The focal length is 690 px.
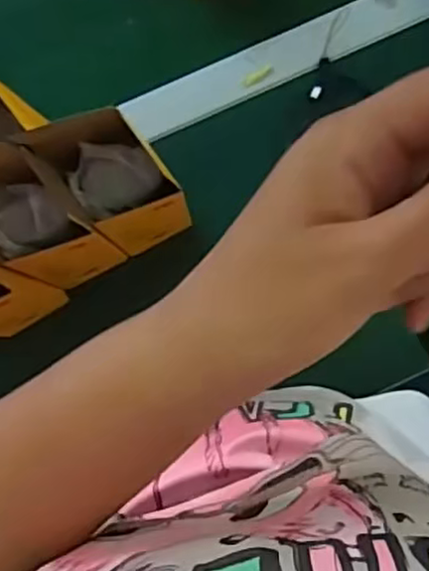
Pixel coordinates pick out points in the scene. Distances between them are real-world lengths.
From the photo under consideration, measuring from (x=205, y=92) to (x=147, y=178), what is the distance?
21.6cm

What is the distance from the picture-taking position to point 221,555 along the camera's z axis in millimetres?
218

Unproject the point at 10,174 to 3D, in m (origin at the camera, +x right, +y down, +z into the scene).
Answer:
(-0.124, -0.067, 0.440)

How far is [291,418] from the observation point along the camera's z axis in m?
0.440

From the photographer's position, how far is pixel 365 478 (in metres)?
0.269

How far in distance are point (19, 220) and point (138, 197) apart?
0.080 meters

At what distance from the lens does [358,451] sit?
309 millimetres

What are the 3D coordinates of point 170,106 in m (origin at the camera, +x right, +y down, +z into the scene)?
(-0.039, -0.163, 0.649)

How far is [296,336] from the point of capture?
206 mm

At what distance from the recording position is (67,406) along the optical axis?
0.260 meters

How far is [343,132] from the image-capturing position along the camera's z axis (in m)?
0.202

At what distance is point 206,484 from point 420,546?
0.207m

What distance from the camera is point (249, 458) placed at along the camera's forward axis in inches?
15.73

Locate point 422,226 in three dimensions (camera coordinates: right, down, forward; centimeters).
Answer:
(5.8, -1.6, 18.7)

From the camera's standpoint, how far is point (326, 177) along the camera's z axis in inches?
7.89
